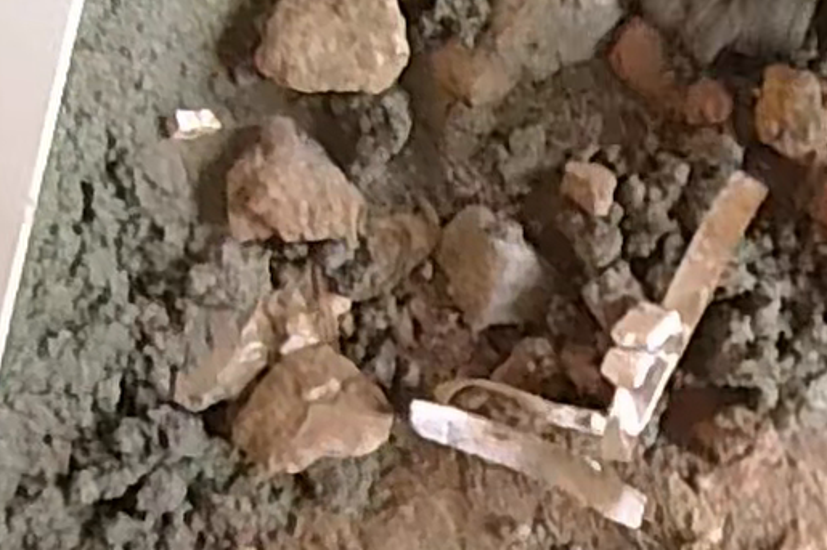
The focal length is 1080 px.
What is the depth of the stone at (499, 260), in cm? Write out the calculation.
Opposite edges: (481, 205), (481, 329)
True span ≈ 5.5 cm
Span in the image = 329 − 205 = 124 px
Distance from the camera = focal length × true span ÷ span in the image = 1080 × 5.5 ÷ 124 = 47.9 cm
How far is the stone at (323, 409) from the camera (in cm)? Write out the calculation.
Opposite edges: (254, 462), (354, 363)
True span ≈ 6.1 cm
Span in the image = √((354 − 254)² + (462 − 363)²) = 141 px
Distance from the camera = focal length × true span ÷ span in the image = 1080 × 6.1 ÷ 141 = 46.7 cm
